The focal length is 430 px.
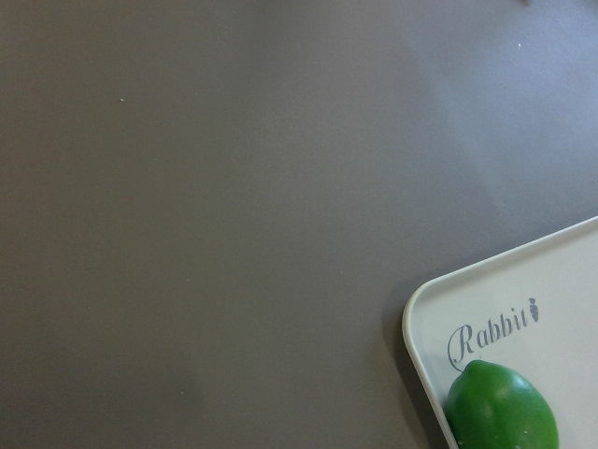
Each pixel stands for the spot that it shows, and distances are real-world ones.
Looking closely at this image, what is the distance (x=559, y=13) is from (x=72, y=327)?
21.20 inches

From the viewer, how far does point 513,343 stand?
0.30 metres

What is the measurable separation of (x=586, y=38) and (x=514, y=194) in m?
0.24

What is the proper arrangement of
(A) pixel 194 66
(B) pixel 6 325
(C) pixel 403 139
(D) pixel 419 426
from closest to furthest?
(B) pixel 6 325, (D) pixel 419 426, (A) pixel 194 66, (C) pixel 403 139

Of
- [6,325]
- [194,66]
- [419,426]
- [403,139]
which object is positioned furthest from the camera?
[403,139]

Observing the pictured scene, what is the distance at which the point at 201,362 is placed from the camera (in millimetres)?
246

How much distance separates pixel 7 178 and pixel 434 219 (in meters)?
0.28

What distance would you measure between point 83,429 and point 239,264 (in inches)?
4.71

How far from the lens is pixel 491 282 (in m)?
0.31

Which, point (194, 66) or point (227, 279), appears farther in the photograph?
point (194, 66)

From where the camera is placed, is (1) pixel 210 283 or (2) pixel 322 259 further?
(2) pixel 322 259

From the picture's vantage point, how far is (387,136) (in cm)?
33.9

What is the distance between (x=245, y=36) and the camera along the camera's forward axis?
0.34m

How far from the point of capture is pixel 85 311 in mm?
240

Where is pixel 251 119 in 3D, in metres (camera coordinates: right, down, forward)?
(-0.034, -0.077, 0.312)

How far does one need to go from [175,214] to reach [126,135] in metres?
0.06

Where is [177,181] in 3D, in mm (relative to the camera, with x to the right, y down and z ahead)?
(-78, -29, 281)

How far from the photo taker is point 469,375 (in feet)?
0.81

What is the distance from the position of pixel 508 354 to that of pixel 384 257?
10.7 centimetres

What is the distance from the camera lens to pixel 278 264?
0.915 feet

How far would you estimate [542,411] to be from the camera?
230 millimetres

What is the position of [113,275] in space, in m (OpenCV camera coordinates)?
(-0.107, 0.028, 0.250)

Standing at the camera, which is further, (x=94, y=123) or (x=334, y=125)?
(x=334, y=125)
